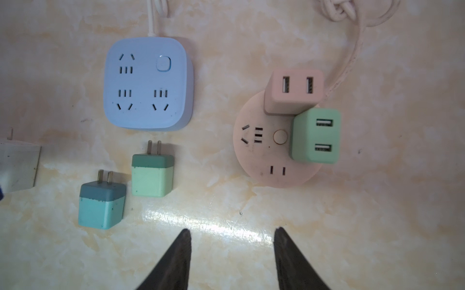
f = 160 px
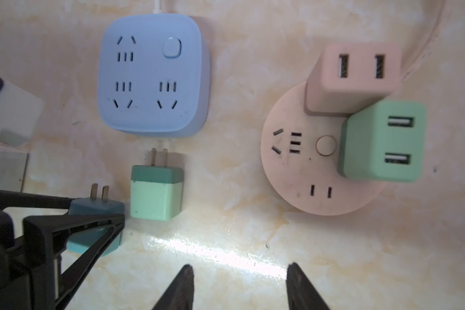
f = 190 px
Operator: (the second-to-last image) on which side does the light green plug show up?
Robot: right
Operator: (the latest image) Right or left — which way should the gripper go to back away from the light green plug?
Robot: right
